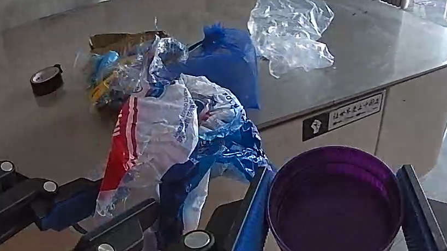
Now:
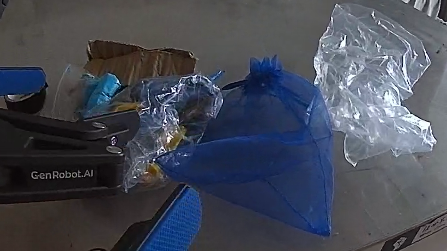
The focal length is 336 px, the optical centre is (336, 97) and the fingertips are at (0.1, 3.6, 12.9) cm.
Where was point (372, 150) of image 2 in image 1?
[289, 68]
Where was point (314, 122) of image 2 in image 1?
[247, 54]
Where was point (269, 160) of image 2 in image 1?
[217, 73]
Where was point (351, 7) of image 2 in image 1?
out of view
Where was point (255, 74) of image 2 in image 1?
[208, 35]
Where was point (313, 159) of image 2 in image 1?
[246, 72]
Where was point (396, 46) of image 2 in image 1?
[304, 6]
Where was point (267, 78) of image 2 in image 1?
[216, 36]
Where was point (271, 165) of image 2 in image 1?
[218, 76]
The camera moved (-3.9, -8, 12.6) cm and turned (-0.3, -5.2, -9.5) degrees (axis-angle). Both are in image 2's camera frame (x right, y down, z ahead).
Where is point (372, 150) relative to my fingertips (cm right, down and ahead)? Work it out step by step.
Same point in image 1: (289, 68)
Lens distortion: small
Corrected for the turn = (289, 68) rotated by (0.3, 5.2, 9.5) degrees = (325, 62)
Disparity in y = 62 - 150 = -88 px
Pixels from centre = 62 - 97 = -35 px
Depth = (focal length · move down - pixels from centre · move ahead) / disparity = (336 · (-8) - (-35) · 12.6) / (-88) = (-2688 - (-441)) / (-88) = -2247 / (-88) = 25.5 cm
Right of the camera = (x - centre x) · depth / focal length = (372 - 336) · 25.5 / 336 = 2.7 cm
Down from the camera = (y - centre y) · depth / focal length = (150 - 97) · 25.5 / 336 = 4.0 cm
From the fingertips = (right, down, depth) - fingertips = (2.7, 4.0, 25.5) - (0.1, 3.6, 12.9) = (2.6, 0.4, 12.6) cm
Is that point where the fingertips would close? no
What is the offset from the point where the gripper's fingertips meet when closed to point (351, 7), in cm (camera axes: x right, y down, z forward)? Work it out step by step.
Same point in image 1: out of view, so can't triangulate
Depth by eye ≈ 34.5 cm
Right of the camera ≈ 1.7 cm
Down from the camera ≈ -9.4 cm
From the fingertips = (right, down, depth) - fingertips = (1.7, -9.4, 34.5) - (0.1, 3.6, 12.9) = (1.6, -13.0, 21.6) cm
Is that point where the fingertips would close? no
